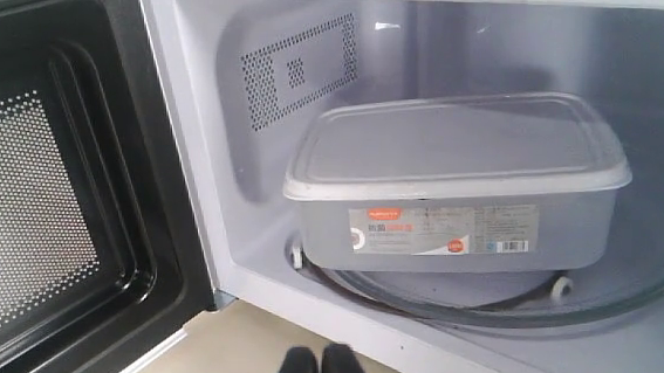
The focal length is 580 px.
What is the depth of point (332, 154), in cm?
35.5
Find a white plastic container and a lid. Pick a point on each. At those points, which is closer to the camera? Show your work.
White plastic container: pixel (492, 184), depth ~ 30.4 cm
Lid: pixel (524, 143), depth ~ 33.4 cm
Comparison: 30.4 < 33.4
Closer to the camera: white plastic container
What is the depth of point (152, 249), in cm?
34.6
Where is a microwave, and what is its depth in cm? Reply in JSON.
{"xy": [175, 92], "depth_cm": 32.2}
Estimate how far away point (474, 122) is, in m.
0.37
